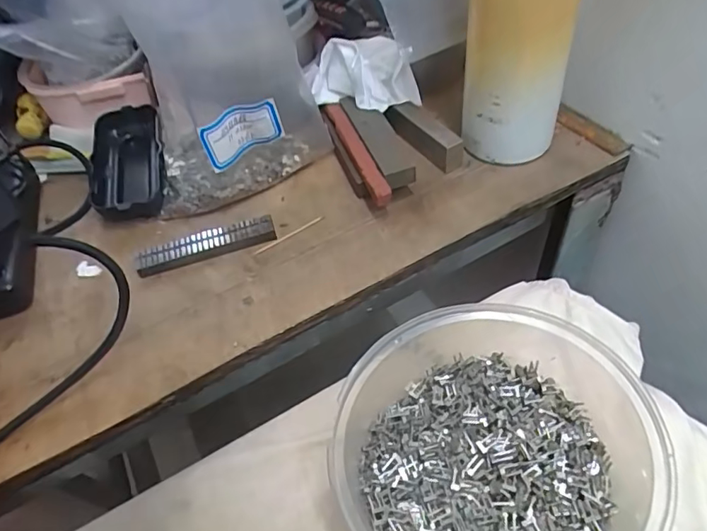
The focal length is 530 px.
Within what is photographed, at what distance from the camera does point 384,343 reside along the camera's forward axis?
0.269 meters

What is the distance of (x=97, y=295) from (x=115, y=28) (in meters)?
0.229

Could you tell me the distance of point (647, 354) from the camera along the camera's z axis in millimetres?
481

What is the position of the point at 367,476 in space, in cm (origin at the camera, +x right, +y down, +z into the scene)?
(0.7, 9.8, 24.7)

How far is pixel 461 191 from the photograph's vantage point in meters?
0.399

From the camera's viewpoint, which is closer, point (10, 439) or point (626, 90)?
point (10, 439)

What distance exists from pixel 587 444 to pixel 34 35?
0.479 m

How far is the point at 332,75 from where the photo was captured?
0.431 meters

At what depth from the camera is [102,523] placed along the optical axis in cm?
29.8

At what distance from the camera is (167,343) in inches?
13.18

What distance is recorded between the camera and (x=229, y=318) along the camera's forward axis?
341 millimetres

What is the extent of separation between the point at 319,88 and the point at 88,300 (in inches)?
9.54

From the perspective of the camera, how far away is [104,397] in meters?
0.313

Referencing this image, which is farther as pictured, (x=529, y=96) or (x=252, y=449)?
(x=529, y=96)

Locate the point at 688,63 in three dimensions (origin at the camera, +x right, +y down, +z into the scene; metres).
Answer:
(0.215, -0.130, 0.342)

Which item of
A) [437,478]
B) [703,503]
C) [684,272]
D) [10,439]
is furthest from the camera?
[684,272]

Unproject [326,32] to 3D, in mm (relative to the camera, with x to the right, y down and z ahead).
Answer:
(-21, -182, 416)

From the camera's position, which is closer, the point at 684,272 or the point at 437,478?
the point at 437,478

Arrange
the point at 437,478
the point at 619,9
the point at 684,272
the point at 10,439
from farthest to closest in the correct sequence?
the point at 684,272, the point at 619,9, the point at 10,439, the point at 437,478

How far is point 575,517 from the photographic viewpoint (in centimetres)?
23.3

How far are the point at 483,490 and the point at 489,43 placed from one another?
0.272m

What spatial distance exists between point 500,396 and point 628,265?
0.853 feet

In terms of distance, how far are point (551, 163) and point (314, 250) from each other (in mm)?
192
